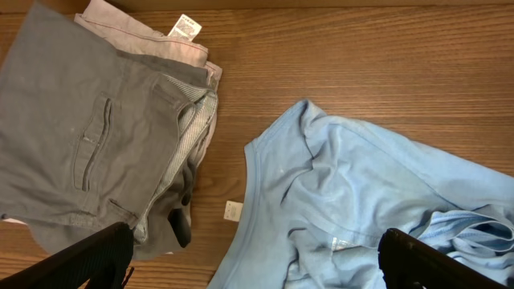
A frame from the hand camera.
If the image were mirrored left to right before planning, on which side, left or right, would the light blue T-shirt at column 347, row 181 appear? left
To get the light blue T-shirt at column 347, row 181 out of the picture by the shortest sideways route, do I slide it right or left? right
